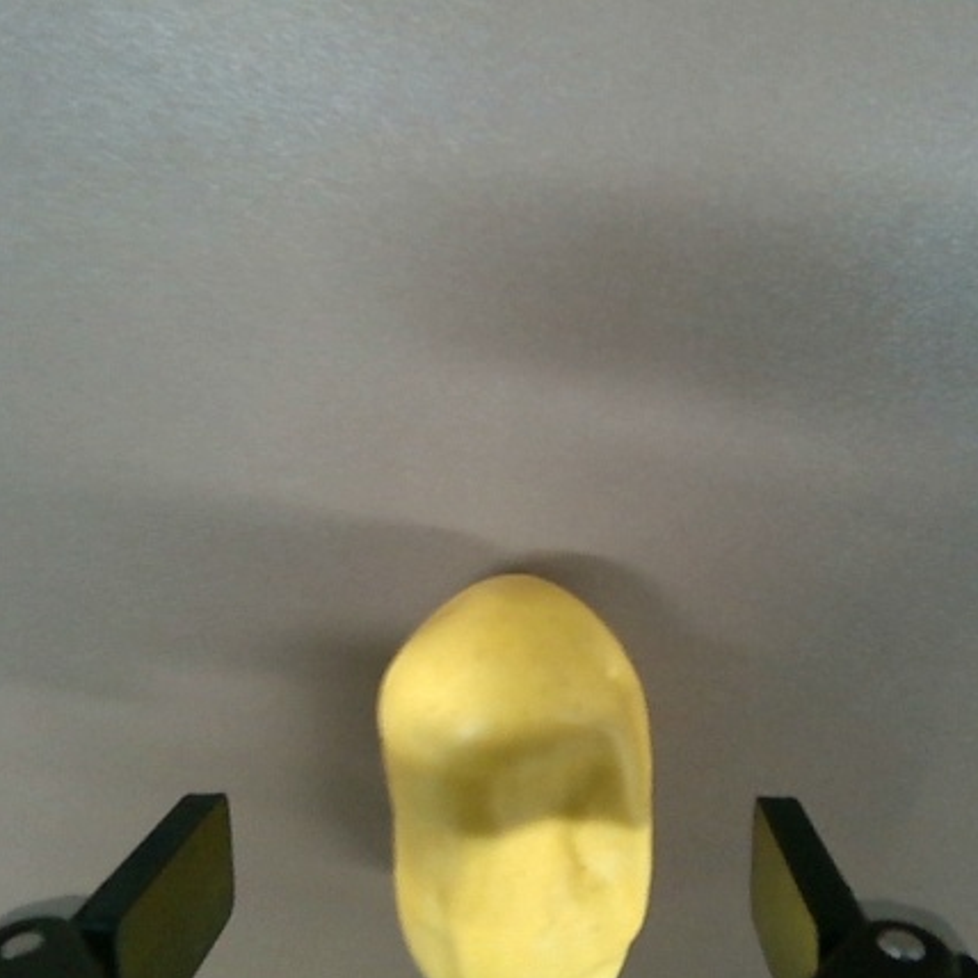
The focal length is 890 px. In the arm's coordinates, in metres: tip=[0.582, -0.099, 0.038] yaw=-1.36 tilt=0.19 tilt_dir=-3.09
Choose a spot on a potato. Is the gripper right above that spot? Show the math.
Potato: at (512, 819)
Spot straight below the gripper: (492, 854)
Offset right in the picture ≈ 0.005 m
Offset up in the picture ≈ 0.020 m
Picture right, in the arm's axes = (cos(yaw), sin(yaw)) = (cos(-1.36), sin(-1.36)) = (0.209, -0.978)
Picture up, in the arm's axes = (-sin(yaw), cos(yaw)) = (0.978, 0.209)
Move = offset right × picture right + offset up × picture up = 0.005 × (0.209, -0.978) + 0.020 × (0.978, 0.209) = (0.021, -0.001) m
New position = tip + move = (0.582, -0.099) + (0.021, -0.001) = (0.603, -0.100) m
Length of the move = √(0.021² + (-0.001)²) = 0.021 m
Lined up (within 0.02 m)? 0.021 ≥ 0.02, so no
